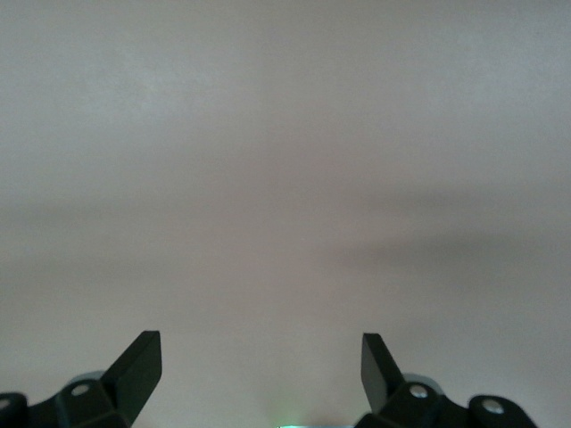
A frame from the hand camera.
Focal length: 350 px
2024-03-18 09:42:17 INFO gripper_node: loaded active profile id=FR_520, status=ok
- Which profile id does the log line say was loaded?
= The log line says the loaded profile id was FR_520.
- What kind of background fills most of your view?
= A plain, pale grey surface
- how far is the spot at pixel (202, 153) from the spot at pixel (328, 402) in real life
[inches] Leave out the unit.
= 19.2
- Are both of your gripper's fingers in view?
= Yes, one finger is at the lower left and the other is at the lower right.
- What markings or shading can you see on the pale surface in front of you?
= It has soft, blurry darker smudges or shadows across it, with no clear pattern.
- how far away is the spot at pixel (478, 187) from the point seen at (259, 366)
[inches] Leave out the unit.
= 18.3
